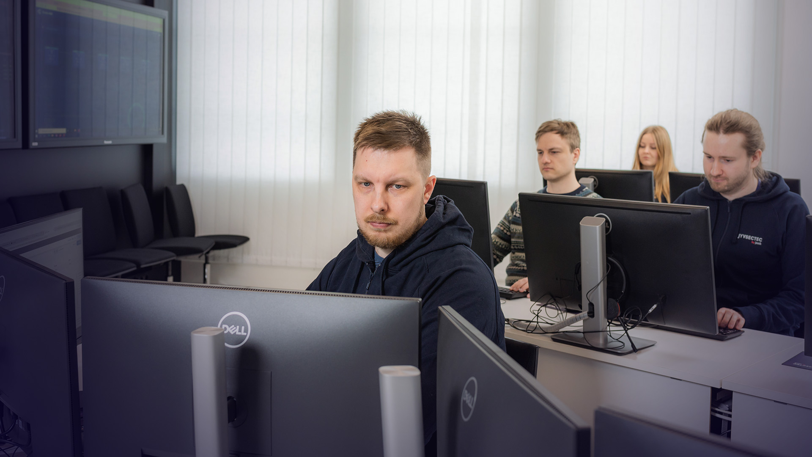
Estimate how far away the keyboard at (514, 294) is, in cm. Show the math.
Edges: (498, 290), (526, 296)
Real size ≈ 12.5 cm
Size in the image = √((526 − 498)² + (296 − 290)²) = 29 px
Focal length ≈ 610 px
Distance = focal length × real size ÷ size in the image = 610 × 12.5 ÷ 29 = 262.9 cm
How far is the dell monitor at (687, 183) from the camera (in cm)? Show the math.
Edges: (669, 178), (704, 178)
Real size ≈ 17.1 cm
Size in the image = 704 − 669 = 35 px
Distance = focal length × real size ÷ size in the image = 610 × 17.1 ÷ 35 = 298.0 cm
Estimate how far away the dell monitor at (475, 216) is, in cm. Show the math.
Edges: (484, 181), (490, 269)
Real size ≈ 36.1 cm
Size in the image = √((490 − 484)² + (269 − 181)²) = 88 px
Distance = focal length × real size ÷ size in the image = 610 × 36.1 ÷ 88 = 250.2 cm
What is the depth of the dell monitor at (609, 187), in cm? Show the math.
Edges: (576, 178), (654, 181)
Real size ≈ 37.7 cm
Size in the image = √((654 − 576)² + (181 − 178)²) = 78 px
Distance = focal length × real size ÷ size in the image = 610 × 37.7 ÷ 78 = 294.8 cm
